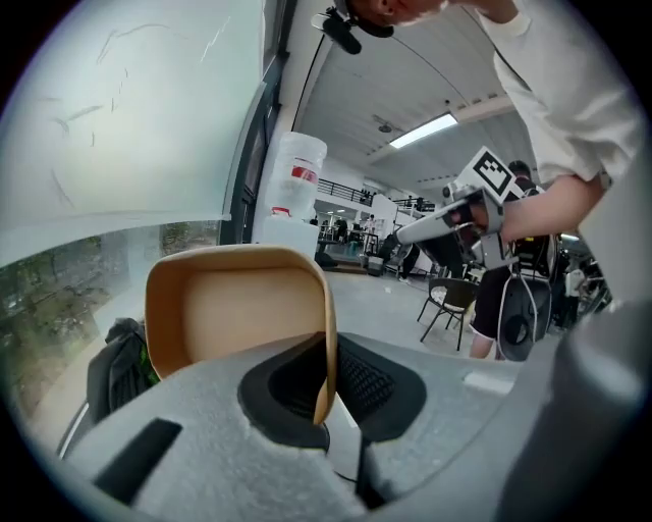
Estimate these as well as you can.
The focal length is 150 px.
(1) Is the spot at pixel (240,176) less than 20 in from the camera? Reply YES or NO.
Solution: NO
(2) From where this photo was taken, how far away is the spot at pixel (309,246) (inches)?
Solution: 33.0 in
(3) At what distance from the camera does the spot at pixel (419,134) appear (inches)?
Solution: 75.2 in
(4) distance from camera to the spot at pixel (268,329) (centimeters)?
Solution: 12.4 cm
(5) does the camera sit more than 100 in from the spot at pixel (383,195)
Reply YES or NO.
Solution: YES
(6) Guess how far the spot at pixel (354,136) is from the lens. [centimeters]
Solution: 299.0 cm
